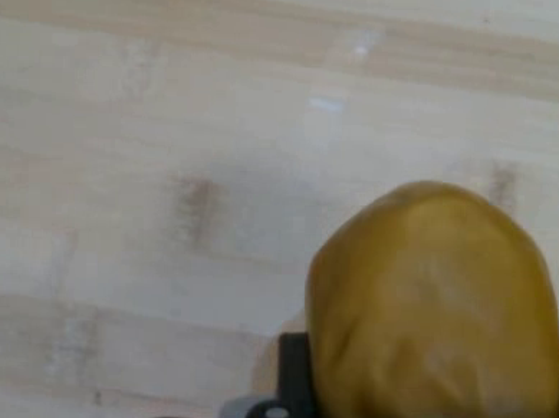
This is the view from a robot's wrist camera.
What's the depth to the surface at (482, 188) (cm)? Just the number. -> 28.6
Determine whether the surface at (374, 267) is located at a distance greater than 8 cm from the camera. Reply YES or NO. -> YES.
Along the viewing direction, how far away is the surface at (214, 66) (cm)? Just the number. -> 30.0
